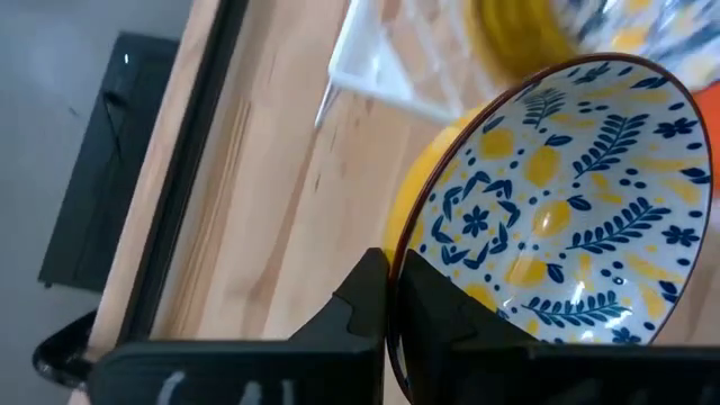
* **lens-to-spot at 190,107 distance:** 0.321 metres
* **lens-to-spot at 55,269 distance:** 0.612 metres
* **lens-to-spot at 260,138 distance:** 0.341 metres
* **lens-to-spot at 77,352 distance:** 0.306 metres
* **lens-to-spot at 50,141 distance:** 1.003 metres
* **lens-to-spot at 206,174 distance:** 0.330 metres
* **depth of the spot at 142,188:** 0.314 metres
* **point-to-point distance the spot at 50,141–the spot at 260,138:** 1.027 metres
